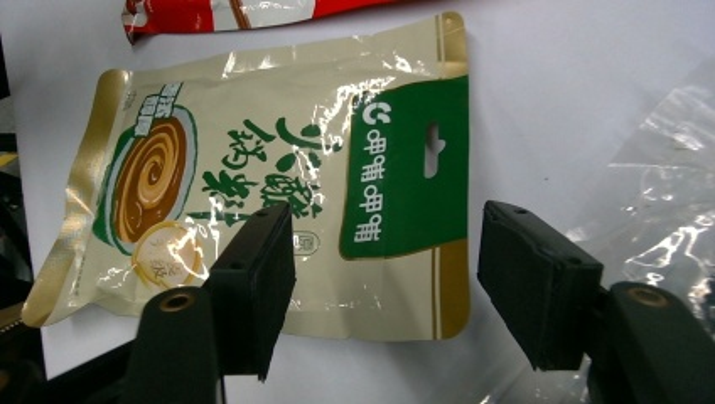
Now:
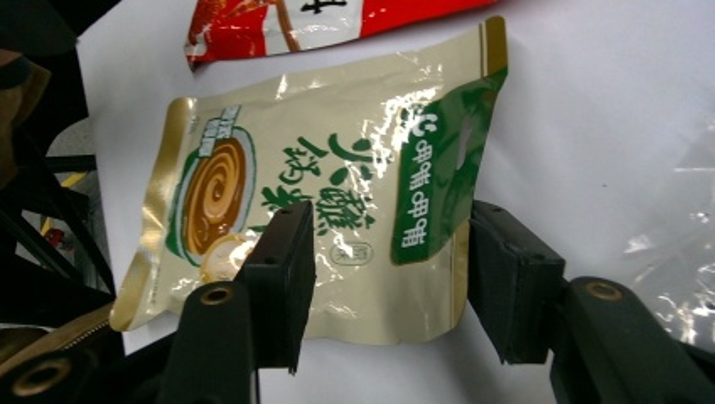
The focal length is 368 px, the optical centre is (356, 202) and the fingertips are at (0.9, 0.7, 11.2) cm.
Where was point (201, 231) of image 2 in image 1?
[134, 217]
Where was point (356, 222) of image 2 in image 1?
[303, 210]
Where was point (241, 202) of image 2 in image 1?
[180, 187]
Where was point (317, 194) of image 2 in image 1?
[263, 180]
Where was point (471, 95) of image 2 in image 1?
[431, 90]
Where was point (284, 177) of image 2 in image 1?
[227, 161]
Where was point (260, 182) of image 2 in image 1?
[201, 166]
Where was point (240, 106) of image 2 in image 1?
[182, 84]
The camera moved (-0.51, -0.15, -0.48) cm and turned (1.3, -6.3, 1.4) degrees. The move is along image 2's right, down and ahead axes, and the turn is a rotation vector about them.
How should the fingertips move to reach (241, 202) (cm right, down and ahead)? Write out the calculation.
In image 1: (180, 187)
Lens distortion: small, but there's too little parallax to triangulate reliably
Depth: about 16.3 cm
Right of the camera = (x - centre x) * depth / focal length = (241 - 356) * 16.3 / 368 = -5.1 cm
Down from the camera = (y - centre y) * depth / focal length = (202 - 202) * 16.3 / 368 = 0.0 cm
Offset = (right, down, depth) - fingertips = (-5.1, 0.0, 16.3) - (0.9, 0.7, 11.2) = (-6.0, -0.7, 5.1) cm
Would closing now pinch that exact spot? no
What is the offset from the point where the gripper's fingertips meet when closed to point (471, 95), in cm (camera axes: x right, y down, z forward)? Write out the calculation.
In image 1: (431, 90)
Lens distortion: small
With the camera's turn undone = (431, 90) rotated by (-1.3, 6.3, -1.4) degrees = (471, 94)
Parallax in y = 94 - 95 = -1 px, too small to triangulate
Depth: about 14.5 cm
Right of the camera = (x - centre x) * depth / focal length = (471 - 356) * 14.5 / 368 = 4.5 cm
Down from the camera = (y - centre y) * depth / focal length = (95 - 202) * 14.5 / 368 = -4.2 cm
Offset = (right, down, depth) - fingertips = (4.5, -4.2, 14.5) - (0.9, 0.7, 11.2) = (3.6, -4.9, 3.3) cm
Would closing now pinch that exact spot? no
